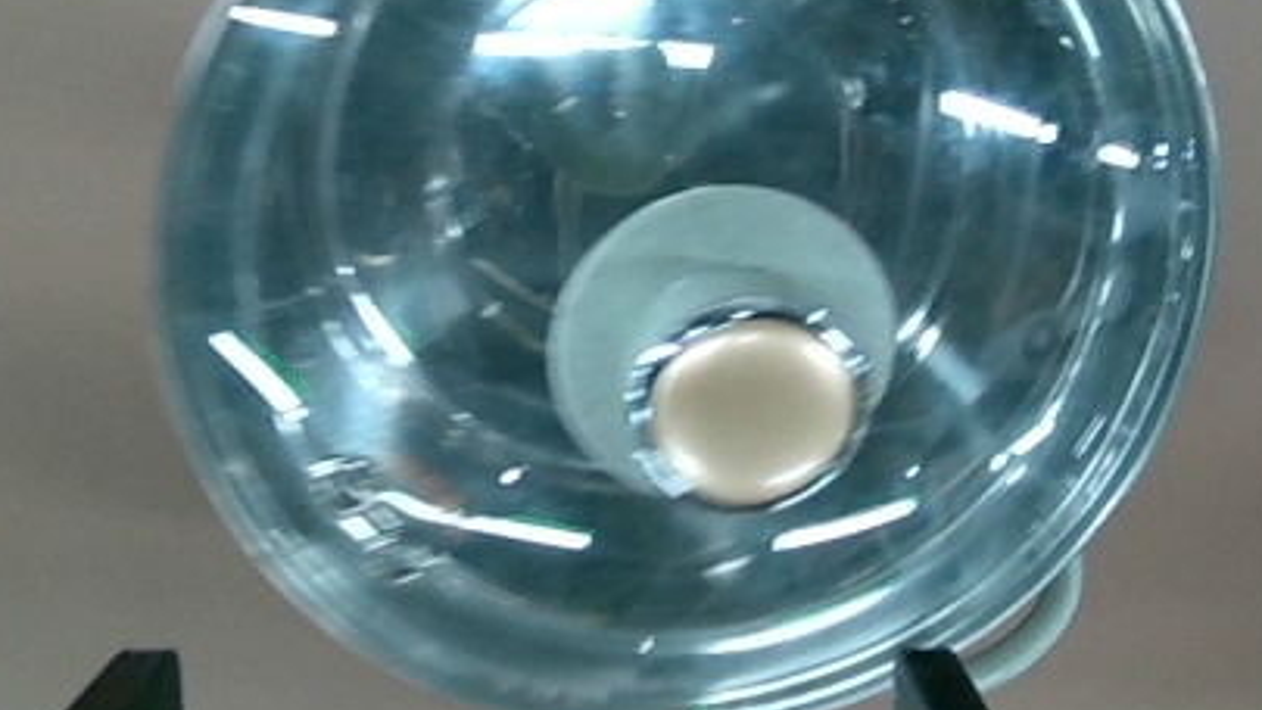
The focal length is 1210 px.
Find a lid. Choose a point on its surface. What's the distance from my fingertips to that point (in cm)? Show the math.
Where the fingertips would meet: at (541, 675), depth ≈ 16.4 cm
Lid: at (861, 300), depth ≈ 24.6 cm
Forward = object depth − fingertip depth = 24.6 − 16.4 = 8.2 cm
Right of the fingertips ≈ 6.0 cm
Down from the fingertips ≈ -4.6 cm
Total distance = √(forward² + right² + down²) = √(8.2² + 6.0² + (-4.6)²) = 11.2 cm
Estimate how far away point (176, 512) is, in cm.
41.6
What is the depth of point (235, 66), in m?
0.253
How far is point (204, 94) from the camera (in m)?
0.251
